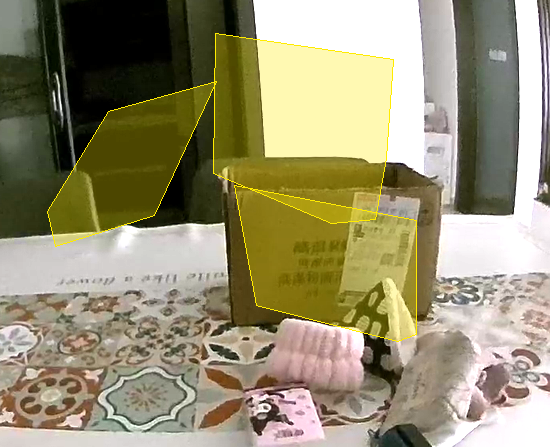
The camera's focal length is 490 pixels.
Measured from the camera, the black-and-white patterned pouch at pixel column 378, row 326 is 43.7 centimeters away.
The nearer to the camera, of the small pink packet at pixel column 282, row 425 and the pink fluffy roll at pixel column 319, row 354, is the small pink packet.
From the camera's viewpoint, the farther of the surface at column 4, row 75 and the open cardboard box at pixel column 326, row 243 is the surface at column 4, row 75.
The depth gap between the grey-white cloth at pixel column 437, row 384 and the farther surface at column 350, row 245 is 17.3 centimeters.
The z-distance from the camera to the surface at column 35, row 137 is 174.6 centimeters.
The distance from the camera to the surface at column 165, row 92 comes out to 180.2 centimeters.
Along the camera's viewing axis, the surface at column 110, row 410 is 38.4 centimeters out.
